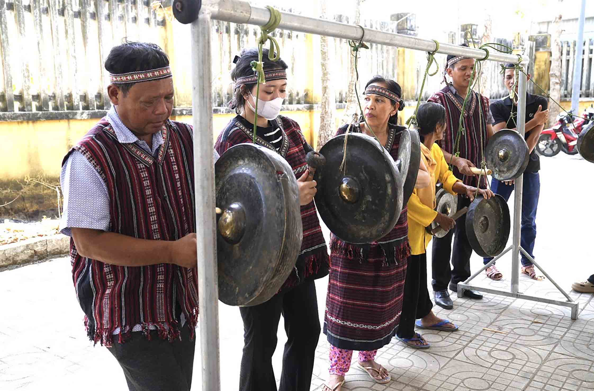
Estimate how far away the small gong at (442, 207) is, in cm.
374.2
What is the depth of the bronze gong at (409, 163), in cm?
251.6
